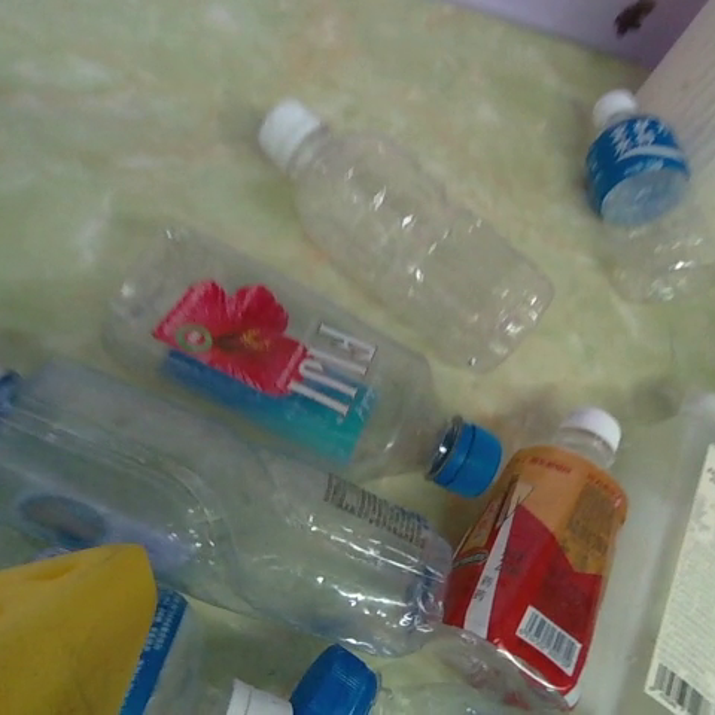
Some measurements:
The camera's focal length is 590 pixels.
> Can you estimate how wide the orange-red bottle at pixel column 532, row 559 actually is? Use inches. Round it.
Maybe 2 inches.
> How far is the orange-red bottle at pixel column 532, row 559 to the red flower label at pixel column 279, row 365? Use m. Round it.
Close to 0.12 meters.
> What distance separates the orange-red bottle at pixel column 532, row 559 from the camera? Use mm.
218 millimeters from the camera.
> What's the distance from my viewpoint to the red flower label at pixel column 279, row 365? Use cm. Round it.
22 centimeters from the camera.
